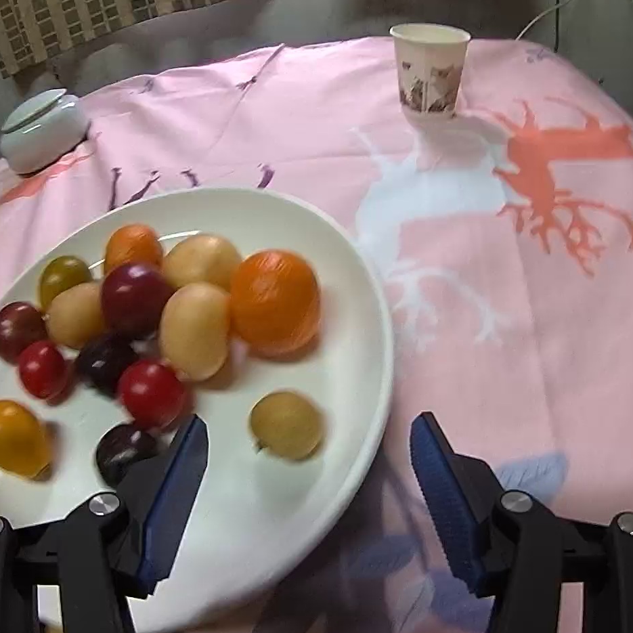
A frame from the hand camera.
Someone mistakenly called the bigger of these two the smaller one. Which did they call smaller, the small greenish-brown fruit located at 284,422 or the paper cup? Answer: the paper cup
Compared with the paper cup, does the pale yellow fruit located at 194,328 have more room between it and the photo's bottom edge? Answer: no
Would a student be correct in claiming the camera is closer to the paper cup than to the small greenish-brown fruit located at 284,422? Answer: no
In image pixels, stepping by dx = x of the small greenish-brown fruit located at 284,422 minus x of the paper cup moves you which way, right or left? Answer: left
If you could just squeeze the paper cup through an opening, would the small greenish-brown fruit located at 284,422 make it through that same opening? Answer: yes
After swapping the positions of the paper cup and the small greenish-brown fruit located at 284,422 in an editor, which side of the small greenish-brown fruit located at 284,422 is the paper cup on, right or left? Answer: left
